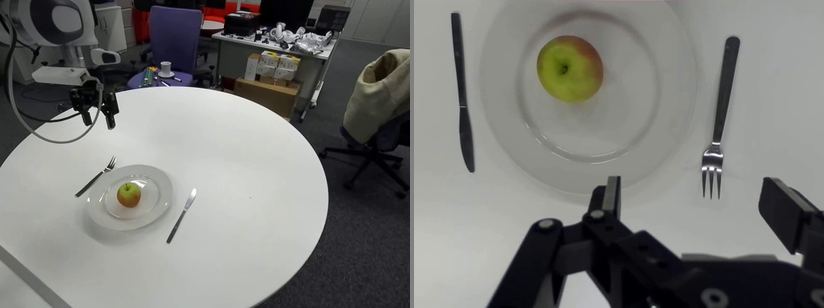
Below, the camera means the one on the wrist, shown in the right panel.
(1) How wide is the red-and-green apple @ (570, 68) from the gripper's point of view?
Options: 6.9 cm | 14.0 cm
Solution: 6.9 cm
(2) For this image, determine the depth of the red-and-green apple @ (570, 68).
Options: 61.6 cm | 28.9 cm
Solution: 28.9 cm
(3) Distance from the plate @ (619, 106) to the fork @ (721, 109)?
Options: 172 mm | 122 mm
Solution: 122 mm
